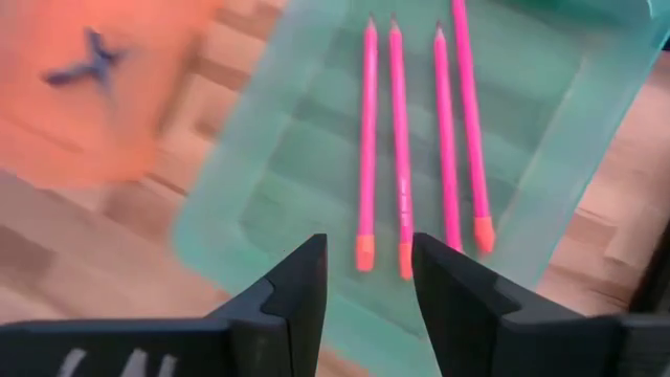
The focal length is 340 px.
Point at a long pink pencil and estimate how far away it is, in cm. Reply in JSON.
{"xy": [401, 129], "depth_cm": 24.2}
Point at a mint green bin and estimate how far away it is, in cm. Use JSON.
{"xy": [566, 52], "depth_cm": 23.4}
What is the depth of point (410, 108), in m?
0.24
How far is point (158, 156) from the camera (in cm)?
26.7
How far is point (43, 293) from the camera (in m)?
0.27
